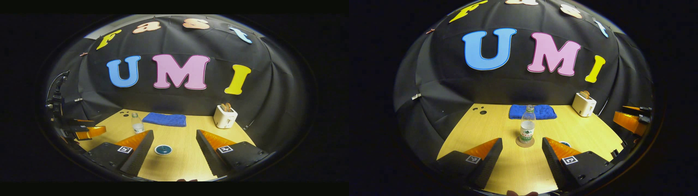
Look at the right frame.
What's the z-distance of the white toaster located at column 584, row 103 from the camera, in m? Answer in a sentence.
Relative to the camera, the white toaster located at column 584, row 103 sits at a depth of 0.599 meters.
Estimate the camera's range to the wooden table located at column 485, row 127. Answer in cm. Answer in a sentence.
From the viewpoint of this photo, the wooden table located at column 485, row 127 is 46.7 centimeters away.
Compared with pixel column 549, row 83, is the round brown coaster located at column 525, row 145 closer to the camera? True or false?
true
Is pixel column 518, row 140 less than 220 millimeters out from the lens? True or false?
false
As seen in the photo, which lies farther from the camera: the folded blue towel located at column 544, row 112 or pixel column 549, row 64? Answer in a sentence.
Checking the folded blue towel located at column 544, row 112 against pixel column 549, row 64, the farther from the camera turns out to be the folded blue towel located at column 544, row 112.
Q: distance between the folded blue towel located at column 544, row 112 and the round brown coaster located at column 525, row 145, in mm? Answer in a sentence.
The estimated distance from the round brown coaster located at column 525, row 145 to the folded blue towel located at column 544, row 112 is 326 millimeters.
